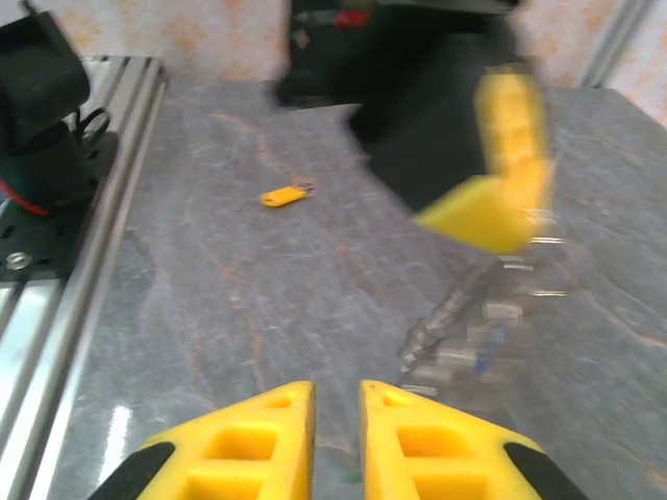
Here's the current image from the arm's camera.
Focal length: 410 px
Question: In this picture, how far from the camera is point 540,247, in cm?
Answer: 39.2

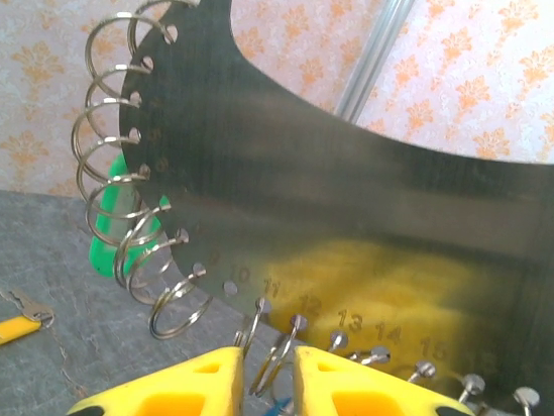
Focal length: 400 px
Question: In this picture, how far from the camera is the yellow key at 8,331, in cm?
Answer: 31.8

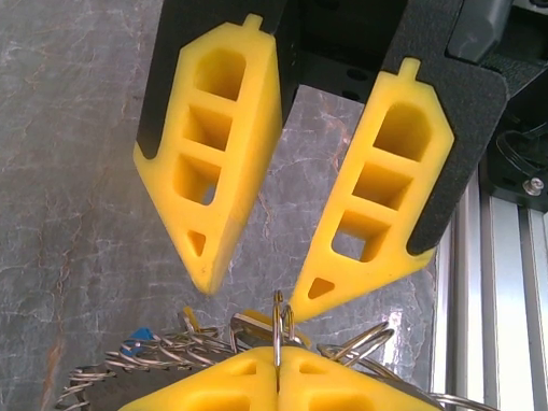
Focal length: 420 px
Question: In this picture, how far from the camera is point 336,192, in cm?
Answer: 9.2

